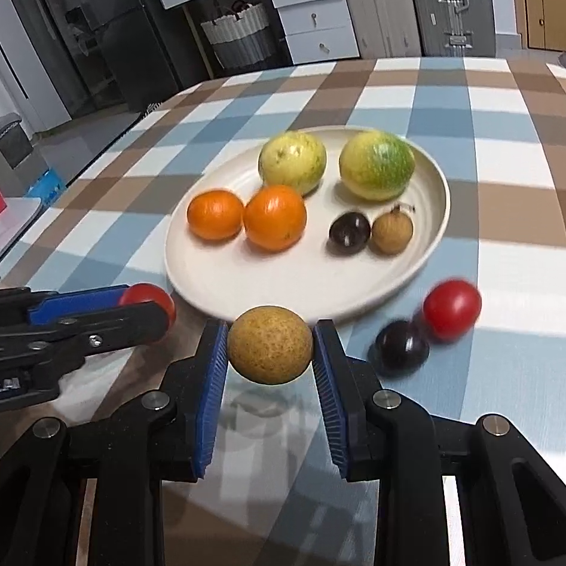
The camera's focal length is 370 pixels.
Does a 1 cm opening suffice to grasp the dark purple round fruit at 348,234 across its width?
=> No
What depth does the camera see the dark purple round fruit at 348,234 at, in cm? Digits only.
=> 21.5
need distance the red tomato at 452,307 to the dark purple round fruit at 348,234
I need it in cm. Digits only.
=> 7.9
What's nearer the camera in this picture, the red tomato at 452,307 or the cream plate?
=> red tomato
